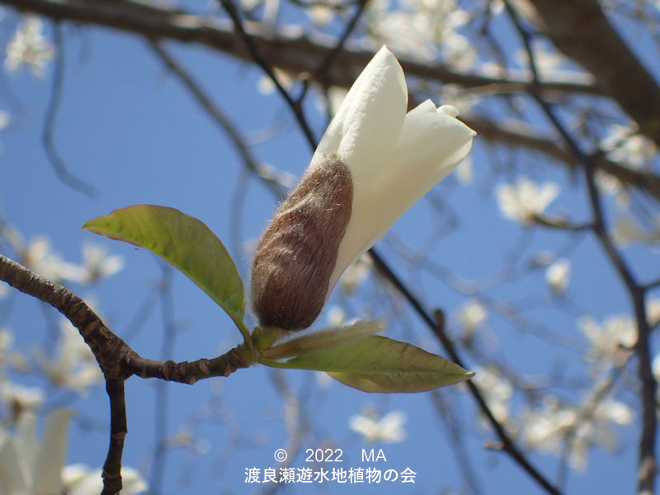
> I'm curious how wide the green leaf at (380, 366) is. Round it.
approx. 0.01 m
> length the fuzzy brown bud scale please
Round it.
approx. 0.03 m
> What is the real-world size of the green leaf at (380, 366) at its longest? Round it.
approx. 0.03 m
